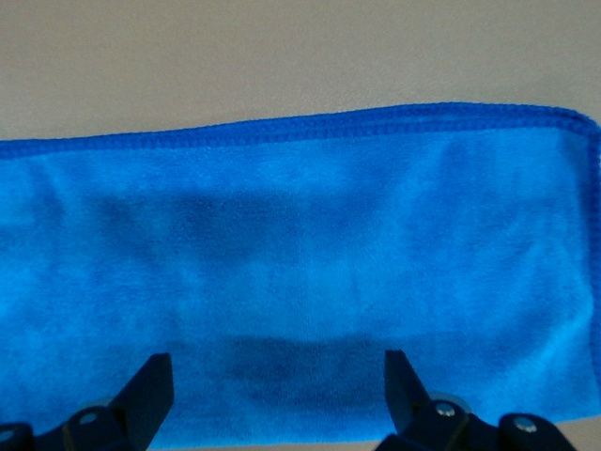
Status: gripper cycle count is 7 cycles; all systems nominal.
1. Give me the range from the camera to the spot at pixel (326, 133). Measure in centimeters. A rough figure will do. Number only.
16
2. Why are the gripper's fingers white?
They are not white; they are black.
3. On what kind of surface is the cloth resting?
The cloth is resting on a plain, beige-grey surface.
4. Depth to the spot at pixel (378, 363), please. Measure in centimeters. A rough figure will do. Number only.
17
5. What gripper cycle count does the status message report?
7 cycles.
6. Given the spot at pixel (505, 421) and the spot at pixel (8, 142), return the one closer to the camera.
spot at pixel (505, 421)
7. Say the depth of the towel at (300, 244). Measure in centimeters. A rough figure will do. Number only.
16
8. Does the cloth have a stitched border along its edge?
Yes, it does.
